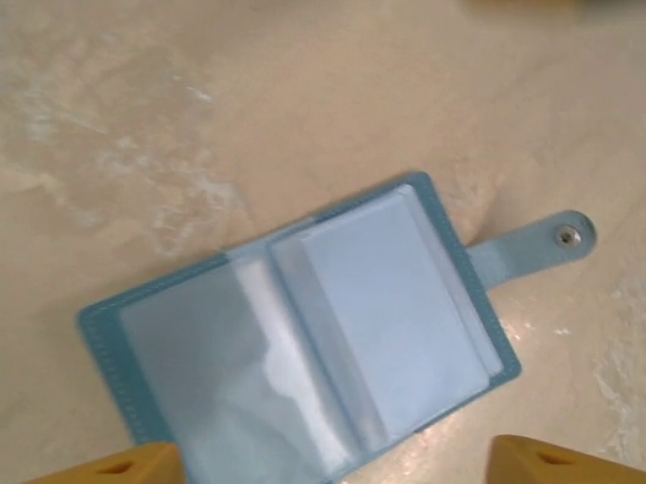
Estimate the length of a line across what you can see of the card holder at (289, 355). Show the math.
Real span ≈ 16.9 cm
Opposite edges: (144, 441), (503, 264)
Span in the image = √((503 - 144)² + (441 - 264)²) = 400 px
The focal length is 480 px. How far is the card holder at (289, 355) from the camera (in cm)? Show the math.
Depth = focal length · real span / span in the image = 480 · 16.9 / 400 = 20.3 cm
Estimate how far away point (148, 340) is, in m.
0.167
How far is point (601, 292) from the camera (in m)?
0.244
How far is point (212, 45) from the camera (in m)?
0.206
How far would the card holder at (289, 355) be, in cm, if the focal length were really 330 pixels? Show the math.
Depth = focal length · real span / span in the image = 330 · 16.9 / 400 = 13.9 cm
